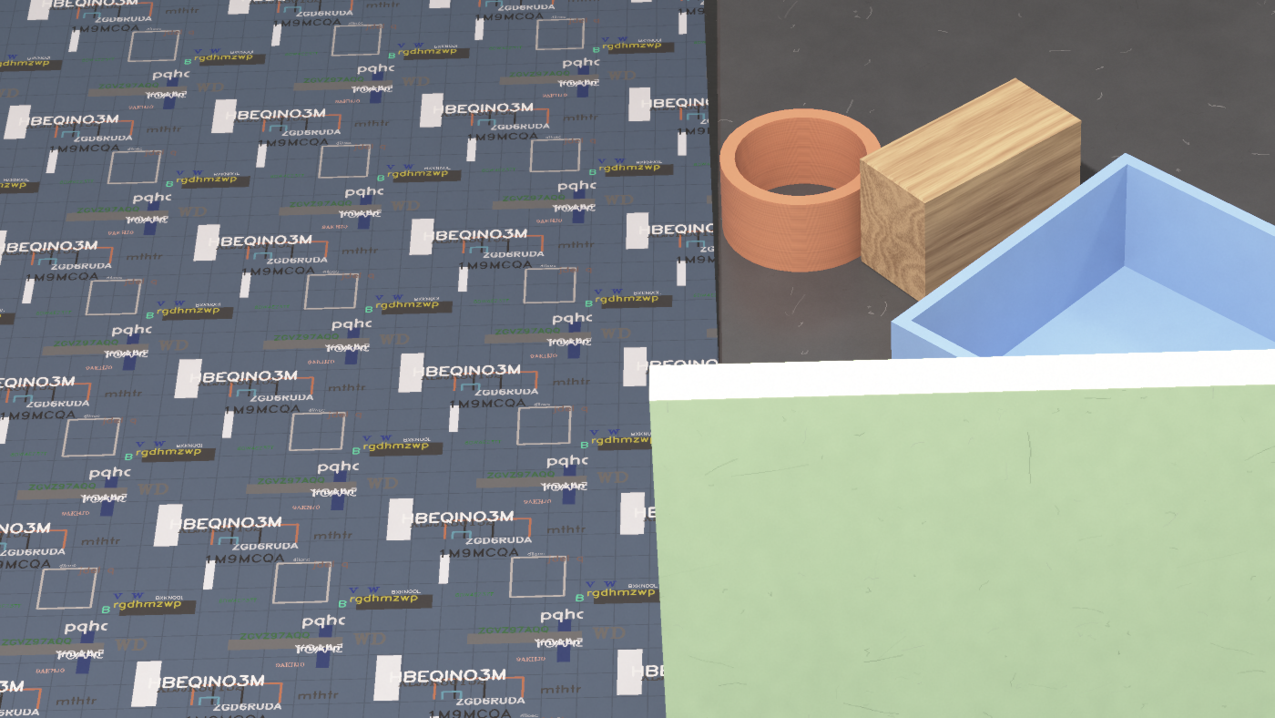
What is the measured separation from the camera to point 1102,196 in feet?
8.470

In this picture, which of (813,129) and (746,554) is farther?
(813,129)

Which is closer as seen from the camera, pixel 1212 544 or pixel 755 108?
pixel 1212 544

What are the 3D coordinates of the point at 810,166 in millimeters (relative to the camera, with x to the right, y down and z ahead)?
(101, -113, 2703)

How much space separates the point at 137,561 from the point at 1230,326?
109.0 centimetres

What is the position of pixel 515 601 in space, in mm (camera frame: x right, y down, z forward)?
(-88, 176, 3352)

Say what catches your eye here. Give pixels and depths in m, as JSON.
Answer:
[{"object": "block", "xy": [964, 185], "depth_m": 2.584}]

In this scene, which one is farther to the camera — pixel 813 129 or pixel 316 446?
pixel 316 446

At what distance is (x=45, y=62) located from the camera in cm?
391.0

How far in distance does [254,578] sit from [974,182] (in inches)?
37.79

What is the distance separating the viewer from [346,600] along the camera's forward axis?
3.362 metres

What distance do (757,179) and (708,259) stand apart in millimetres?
962

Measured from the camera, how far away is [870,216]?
2.621 metres

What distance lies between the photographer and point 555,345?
3.582 m

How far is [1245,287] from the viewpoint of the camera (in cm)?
256.8

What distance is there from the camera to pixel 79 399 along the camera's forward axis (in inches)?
139.97

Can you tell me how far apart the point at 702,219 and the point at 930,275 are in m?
1.104

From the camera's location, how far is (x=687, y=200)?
3.720 meters
